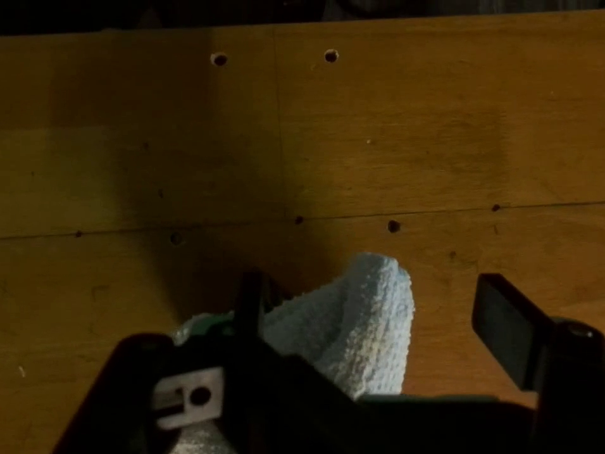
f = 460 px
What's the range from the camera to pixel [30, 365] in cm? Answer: around 32.7 centimetres
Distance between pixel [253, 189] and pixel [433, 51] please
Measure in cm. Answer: around 16.7 centimetres
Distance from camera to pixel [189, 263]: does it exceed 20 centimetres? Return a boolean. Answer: true
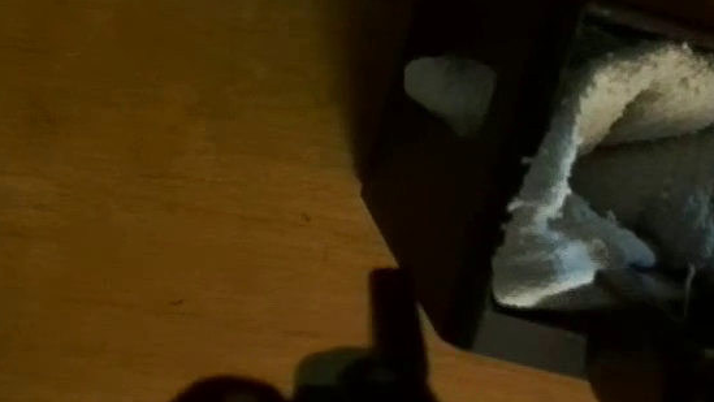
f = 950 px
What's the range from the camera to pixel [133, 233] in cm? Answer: around 32.8 centimetres
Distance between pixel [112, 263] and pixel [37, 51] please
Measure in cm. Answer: around 7.6 centimetres
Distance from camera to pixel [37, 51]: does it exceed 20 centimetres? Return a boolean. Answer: true
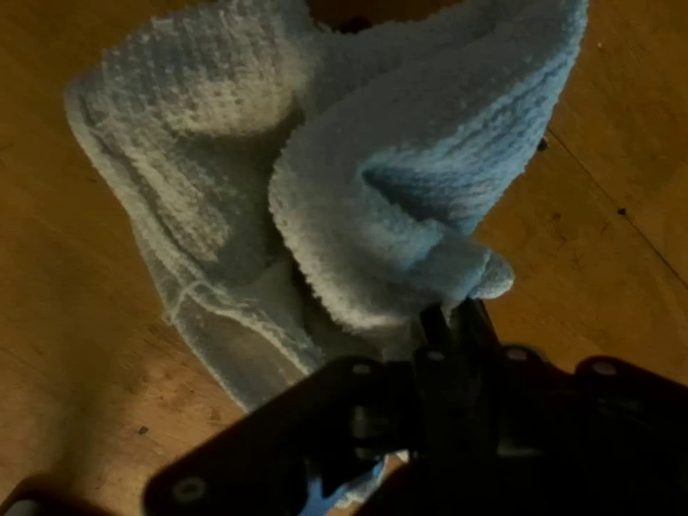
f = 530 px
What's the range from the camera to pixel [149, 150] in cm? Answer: around 16.6 centimetres
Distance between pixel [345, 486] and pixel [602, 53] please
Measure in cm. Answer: around 30.7 centimetres
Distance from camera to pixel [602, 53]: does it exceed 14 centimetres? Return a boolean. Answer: true
